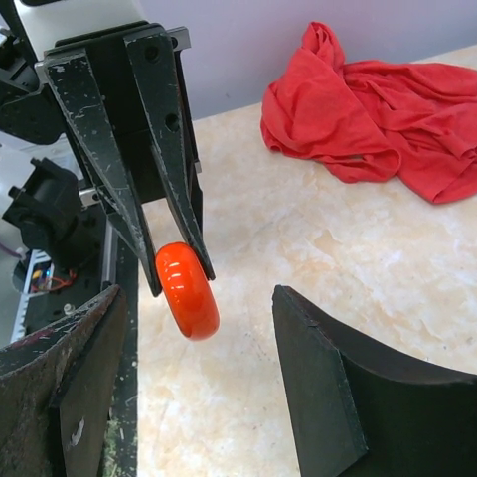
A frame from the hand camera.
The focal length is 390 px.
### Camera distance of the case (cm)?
17.5 centimetres

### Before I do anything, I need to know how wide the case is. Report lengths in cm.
2.0 centimetres

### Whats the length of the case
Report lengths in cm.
4.8 centimetres

